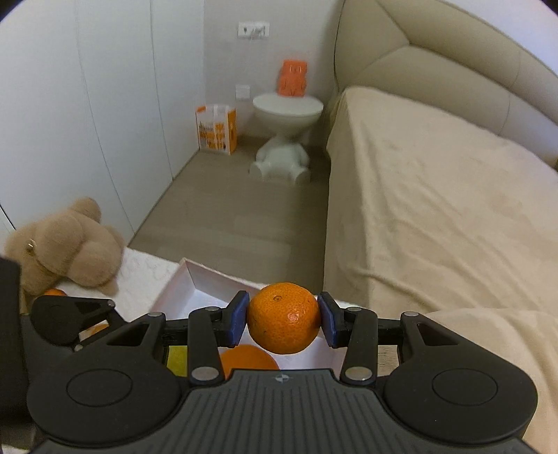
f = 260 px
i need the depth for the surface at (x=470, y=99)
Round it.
86 cm
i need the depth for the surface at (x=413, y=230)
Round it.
38 cm
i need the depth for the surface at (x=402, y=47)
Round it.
82 cm
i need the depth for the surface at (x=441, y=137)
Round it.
69 cm
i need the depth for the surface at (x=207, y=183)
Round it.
130 cm
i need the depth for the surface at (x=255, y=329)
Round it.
12 cm
